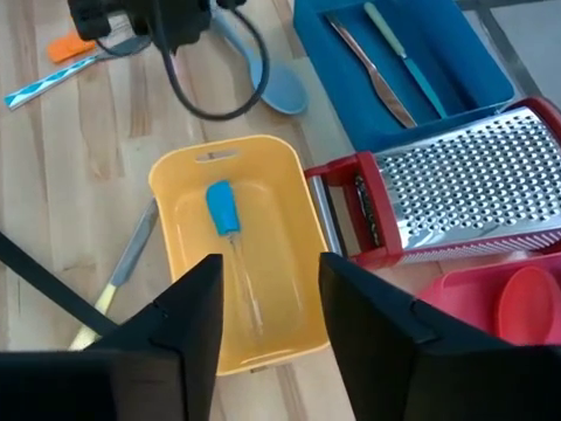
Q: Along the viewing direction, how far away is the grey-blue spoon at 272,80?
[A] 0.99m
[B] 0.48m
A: [B] 0.48m
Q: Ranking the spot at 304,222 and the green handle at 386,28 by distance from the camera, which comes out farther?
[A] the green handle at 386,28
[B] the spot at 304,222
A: [A] the green handle at 386,28
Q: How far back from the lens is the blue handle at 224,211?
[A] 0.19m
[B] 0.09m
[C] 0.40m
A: [C] 0.40m
